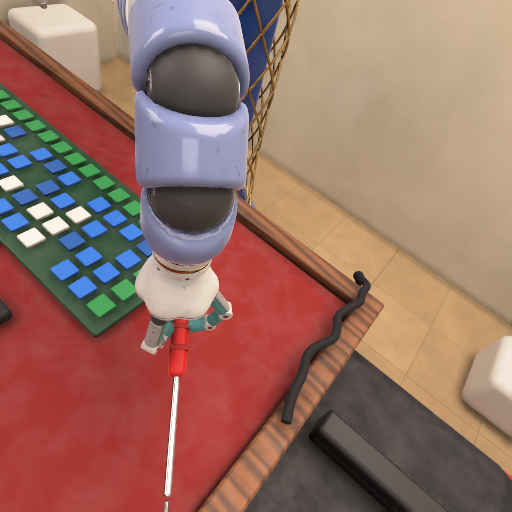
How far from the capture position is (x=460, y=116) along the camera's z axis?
156.9cm

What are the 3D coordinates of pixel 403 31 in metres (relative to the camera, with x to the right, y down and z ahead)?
(0.603, -0.918, 1.541)

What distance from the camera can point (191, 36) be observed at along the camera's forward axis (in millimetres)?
268

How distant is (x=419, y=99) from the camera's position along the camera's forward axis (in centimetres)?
163.2

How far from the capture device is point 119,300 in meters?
0.632

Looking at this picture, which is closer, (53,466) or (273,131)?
(53,466)

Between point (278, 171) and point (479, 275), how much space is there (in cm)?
120.9

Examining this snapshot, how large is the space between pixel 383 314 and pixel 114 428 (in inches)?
57.21

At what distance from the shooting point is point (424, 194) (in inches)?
72.03

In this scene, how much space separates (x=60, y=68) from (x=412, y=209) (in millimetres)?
1614

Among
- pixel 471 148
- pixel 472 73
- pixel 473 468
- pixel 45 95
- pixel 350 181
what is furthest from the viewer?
pixel 350 181

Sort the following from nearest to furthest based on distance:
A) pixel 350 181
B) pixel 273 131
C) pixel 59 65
pixel 59 65
pixel 350 181
pixel 273 131

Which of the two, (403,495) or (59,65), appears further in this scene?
(59,65)

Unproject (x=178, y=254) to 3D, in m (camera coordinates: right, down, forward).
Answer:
(-0.066, -0.001, 0.322)

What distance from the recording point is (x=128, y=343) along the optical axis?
0.602 meters

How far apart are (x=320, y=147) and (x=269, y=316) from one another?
1.561 metres

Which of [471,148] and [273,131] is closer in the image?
[471,148]

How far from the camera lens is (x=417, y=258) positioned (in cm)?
203.0

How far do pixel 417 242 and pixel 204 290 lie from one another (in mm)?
1829

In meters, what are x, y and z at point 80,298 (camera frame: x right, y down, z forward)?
(-0.285, 0.069, 0.611)

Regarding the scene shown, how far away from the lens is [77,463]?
1.591 feet

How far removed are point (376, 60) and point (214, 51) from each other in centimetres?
164.7

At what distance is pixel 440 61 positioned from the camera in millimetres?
1515
